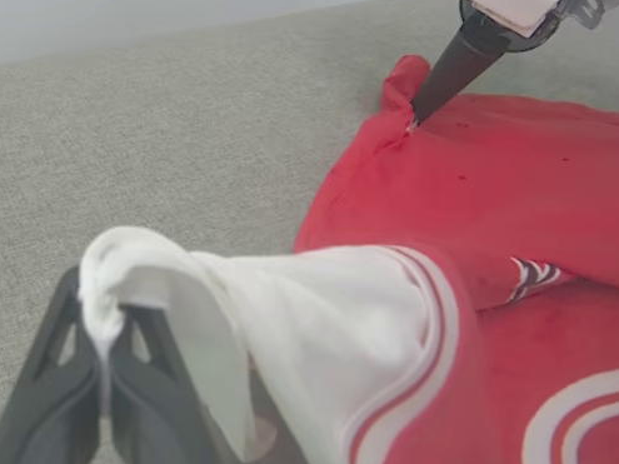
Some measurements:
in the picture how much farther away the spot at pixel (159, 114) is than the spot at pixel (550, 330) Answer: The spot at pixel (159, 114) sits 99 millimeters further back.
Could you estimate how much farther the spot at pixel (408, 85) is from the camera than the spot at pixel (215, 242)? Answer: Around 112 millimeters deeper.
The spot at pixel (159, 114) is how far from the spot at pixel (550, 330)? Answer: Close to 228 millimeters.
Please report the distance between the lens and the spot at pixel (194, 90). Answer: The depth is 391 millimeters.
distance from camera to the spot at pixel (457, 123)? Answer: The camera is 387 millimeters from the spot at pixel (457, 123).
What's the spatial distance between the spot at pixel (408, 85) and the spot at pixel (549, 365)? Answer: 198 millimeters
